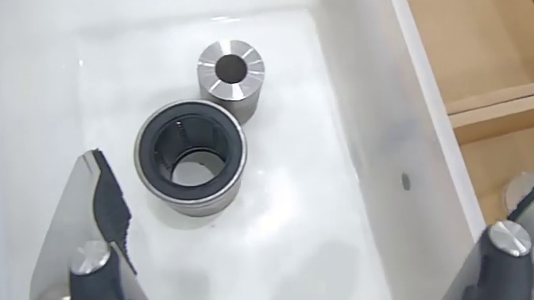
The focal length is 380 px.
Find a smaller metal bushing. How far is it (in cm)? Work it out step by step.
Pixel: (229, 70)
Endpoints: (201, 54), (259, 93)
Apparent size = √((259 - 201)² + (93 - 54)²) = 70 px
Real size ≈ 4.0 cm
Distance from the camera = focal length · real size / apparent size = 380 · 4.0 / 70 = 21.7 cm
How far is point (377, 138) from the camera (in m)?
0.237
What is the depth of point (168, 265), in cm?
22.4
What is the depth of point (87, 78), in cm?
24.4
